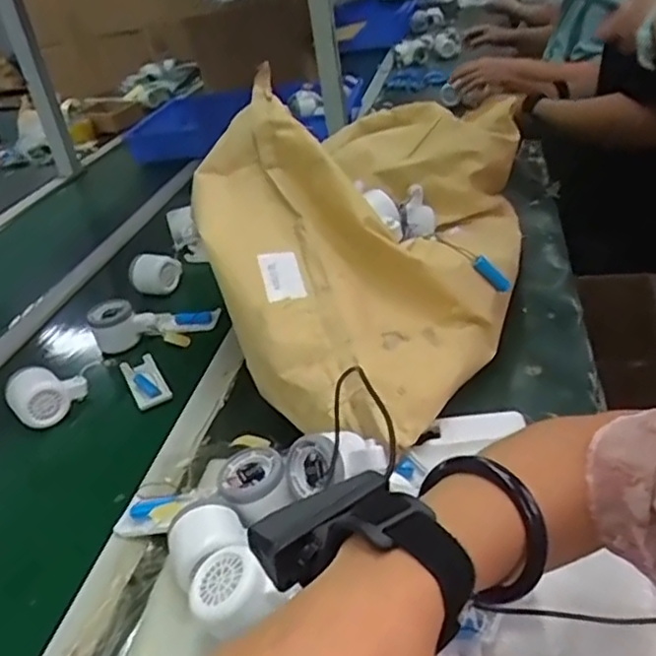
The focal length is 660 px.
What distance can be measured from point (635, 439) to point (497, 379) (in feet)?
1.24

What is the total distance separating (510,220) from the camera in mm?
978

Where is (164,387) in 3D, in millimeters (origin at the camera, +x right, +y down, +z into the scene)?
(-191, 70, 769)

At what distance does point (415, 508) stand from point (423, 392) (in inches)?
14.33

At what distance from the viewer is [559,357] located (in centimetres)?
73.1

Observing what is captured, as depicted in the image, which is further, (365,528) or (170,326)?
(170,326)

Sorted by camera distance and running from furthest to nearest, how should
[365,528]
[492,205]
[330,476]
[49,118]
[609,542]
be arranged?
[49,118]
[492,205]
[330,476]
[609,542]
[365,528]

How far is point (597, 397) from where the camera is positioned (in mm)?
668

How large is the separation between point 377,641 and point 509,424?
434 millimetres

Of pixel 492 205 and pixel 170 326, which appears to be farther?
pixel 492 205

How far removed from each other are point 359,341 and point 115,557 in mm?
289

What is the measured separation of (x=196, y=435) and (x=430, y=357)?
0.26 meters

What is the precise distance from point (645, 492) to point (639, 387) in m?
1.03

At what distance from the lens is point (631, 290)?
3.626 feet

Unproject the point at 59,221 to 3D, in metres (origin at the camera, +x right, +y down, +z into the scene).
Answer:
(-0.675, -0.269, 1.658)

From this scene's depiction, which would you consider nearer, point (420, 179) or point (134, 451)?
point (134, 451)

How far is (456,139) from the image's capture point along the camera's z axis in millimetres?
960

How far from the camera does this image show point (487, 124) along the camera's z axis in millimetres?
909

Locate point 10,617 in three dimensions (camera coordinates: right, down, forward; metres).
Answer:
(-0.347, 0.316, 0.719)

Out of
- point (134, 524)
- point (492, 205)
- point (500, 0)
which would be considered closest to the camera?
point (134, 524)

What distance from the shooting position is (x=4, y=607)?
72.4 centimetres

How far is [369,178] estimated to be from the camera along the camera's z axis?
891 mm

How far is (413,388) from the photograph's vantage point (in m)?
0.63
